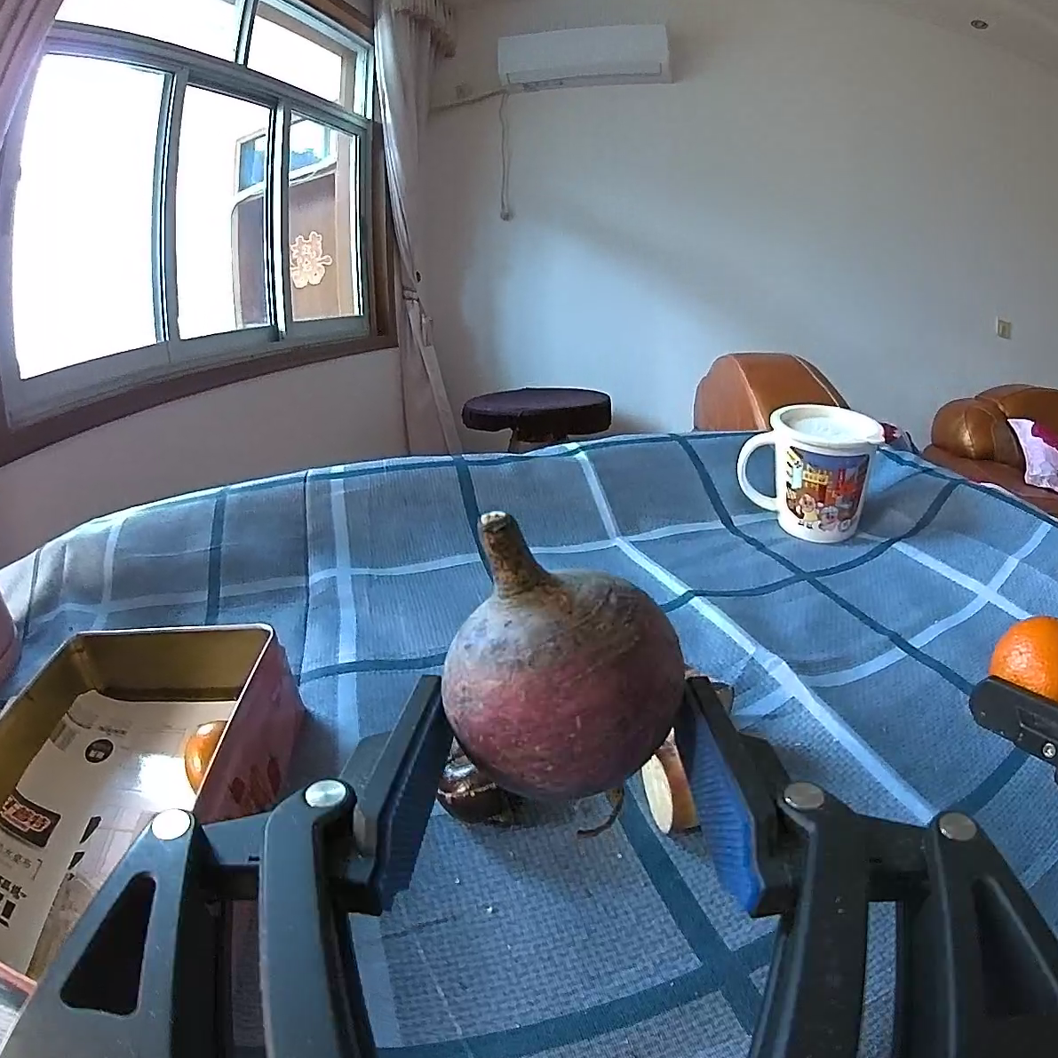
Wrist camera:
To shove the white mug at (823, 446) toward the middle of the image, which side of it do you press on, right or left? Answer: Right
Suppose the beet at (561, 682) and the white mug at (823, 446) swapped spots. In the image, which side of the white mug at (823, 446) would the beet at (561, 682) then be on: right or left? Answer: Right
